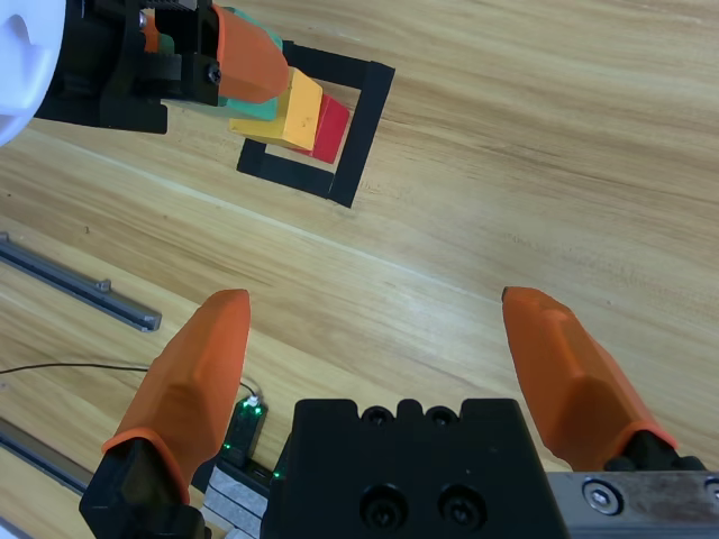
**The surface at x=555, y=390 and the surface at x=671, y=110: which one is nearer to the camera?**
The surface at x=555, y=390

**Which one is deeper in the image, the surface at x=83, y=40 or the surface at x=543, y=270?**
The surface at x=543, y=270

**What's the depth to the surface at x=709, y=180 in cm?**
Approx. 25.9 centimetres

